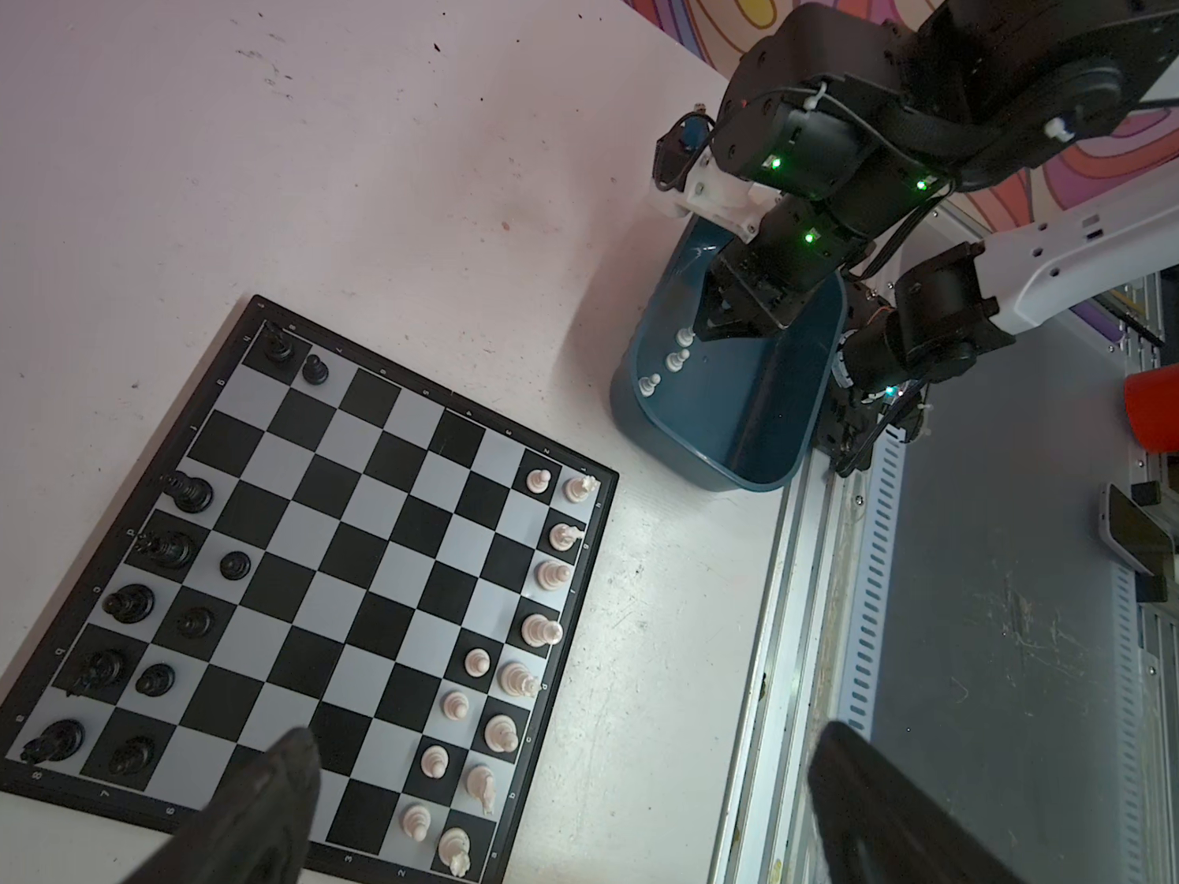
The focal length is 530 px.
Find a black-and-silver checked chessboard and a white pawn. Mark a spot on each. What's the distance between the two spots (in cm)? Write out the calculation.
Black-and-silver checked chessboard: pixel (387, 521), depth ~ 34.9 cm
White pawn: pixel (555, 571), depth ~ 35.7 cm
Gap in the image plane ~ 11.5 cm
Depth gap = 35.7 - 34.9 = 0.8 cm
Distance = sqrt(gap in the image plane**2 + depth gap**2) = sqrt(11.5**2 + 0.8**2) = 11.5 cm
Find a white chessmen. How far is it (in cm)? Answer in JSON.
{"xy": [456, 840], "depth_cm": 31.4}
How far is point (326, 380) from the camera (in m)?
0.36
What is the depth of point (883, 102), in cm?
24.4
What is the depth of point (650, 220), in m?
0.51
